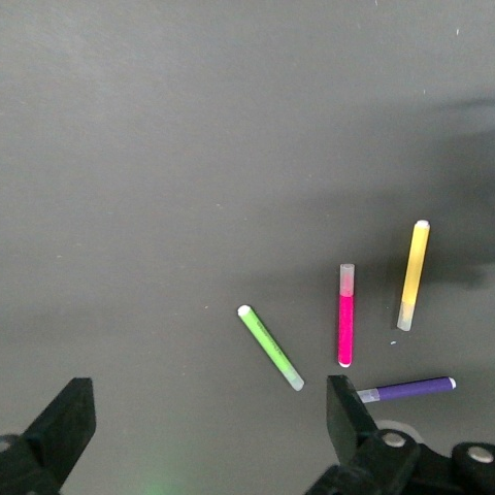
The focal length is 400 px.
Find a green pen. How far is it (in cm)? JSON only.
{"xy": [246, 315], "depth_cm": 46.1}
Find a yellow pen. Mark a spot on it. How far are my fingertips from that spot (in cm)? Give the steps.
Where the fingertips would meet: pixel (212, 403), depth ≈ 16.4 cm
Yellow pen: pixel (421, 231), depth ≈ 43.0 cm
Ahead = object depth − fingertip depth = 43.0 − 16.4 = 26.6 cm
Right of the fingertips ≈ 20.9 cm
Down from the fingertips ≈ -8.4 cm
Distance = √(ahead² + right² + down²) = √(26.6² + 20.9² + (-8.4)²) = 34.9 cm
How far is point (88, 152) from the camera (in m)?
0.411
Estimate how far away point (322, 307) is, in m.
0.472
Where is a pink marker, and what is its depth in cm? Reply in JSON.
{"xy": [344, 348], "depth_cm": 47.9}
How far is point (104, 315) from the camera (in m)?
0.474
